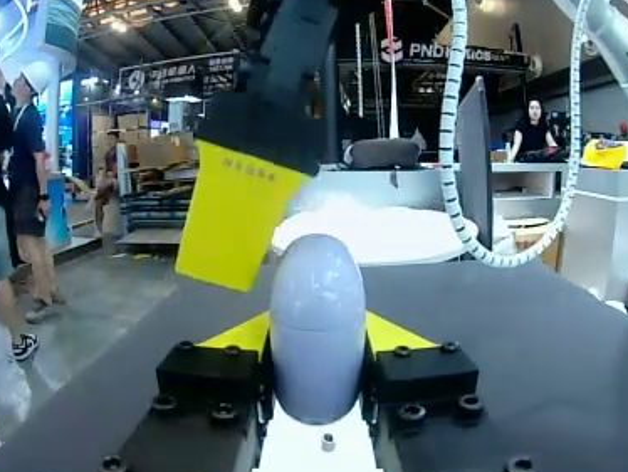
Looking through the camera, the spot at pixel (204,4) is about 446 cm away.
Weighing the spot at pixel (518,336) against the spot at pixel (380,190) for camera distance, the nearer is the spot at pixel (518,336).
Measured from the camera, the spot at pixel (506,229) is 112 cm away.
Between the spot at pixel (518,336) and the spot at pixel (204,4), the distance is 585 cm.
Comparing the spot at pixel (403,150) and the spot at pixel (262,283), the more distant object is the spot at pixel (403,150).
